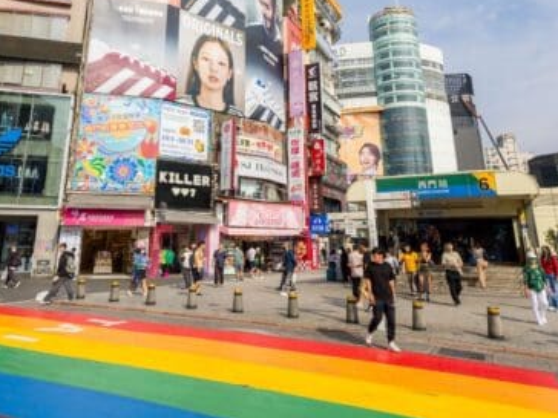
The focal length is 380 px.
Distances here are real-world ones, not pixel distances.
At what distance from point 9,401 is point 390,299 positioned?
6442 millimetres

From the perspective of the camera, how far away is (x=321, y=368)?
21.7 feet

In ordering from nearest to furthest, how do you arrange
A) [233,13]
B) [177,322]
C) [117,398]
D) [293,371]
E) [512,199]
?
[117,398], [293,371], [177,322], [512,199], [233,13]

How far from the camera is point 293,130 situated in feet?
113

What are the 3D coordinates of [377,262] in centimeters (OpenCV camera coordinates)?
(192, 105, 789)

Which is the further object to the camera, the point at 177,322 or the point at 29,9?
the point at 29,9

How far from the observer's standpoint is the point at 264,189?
30926mm

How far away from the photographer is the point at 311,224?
34.9 m

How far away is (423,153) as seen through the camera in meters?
76.1

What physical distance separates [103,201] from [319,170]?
19009 millimetres

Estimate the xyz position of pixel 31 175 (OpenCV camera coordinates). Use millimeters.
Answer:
(-15332, -2099, 22131)

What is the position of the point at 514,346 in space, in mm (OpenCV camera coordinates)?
(4681, 2756, 8311)

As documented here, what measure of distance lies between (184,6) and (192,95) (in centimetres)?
740

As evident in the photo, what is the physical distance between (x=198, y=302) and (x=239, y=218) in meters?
15.0

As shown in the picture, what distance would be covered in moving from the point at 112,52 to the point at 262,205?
15.5 m

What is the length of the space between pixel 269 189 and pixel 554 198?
1862 cm

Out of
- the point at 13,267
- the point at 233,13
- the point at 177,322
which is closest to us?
the point at 177,322

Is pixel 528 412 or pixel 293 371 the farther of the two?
pixel 293 371

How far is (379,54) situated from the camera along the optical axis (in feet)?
264

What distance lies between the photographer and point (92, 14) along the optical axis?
24.9 metres

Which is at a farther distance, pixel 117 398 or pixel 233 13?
pixel 233 13

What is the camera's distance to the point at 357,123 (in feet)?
237

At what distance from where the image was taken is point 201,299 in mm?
14101
